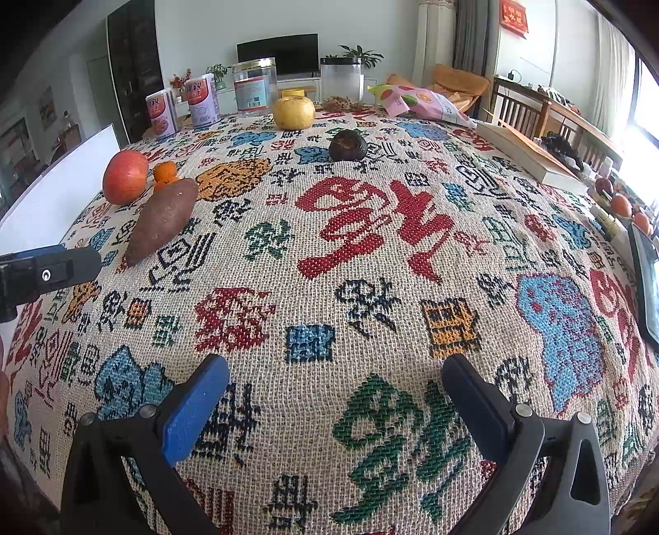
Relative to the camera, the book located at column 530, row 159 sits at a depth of 0.253 metres.
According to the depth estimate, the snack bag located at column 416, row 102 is 0.350 metres from the camera.
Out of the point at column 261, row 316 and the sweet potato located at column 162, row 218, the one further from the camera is the sweet potato located at column 162, row 218.
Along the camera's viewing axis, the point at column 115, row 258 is 0.158 metres out.
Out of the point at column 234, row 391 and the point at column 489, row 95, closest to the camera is the point at column 234, row 391.
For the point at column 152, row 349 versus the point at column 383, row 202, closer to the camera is the point at column 152, row 349.
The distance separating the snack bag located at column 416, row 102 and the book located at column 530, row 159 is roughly 0.220 metres.
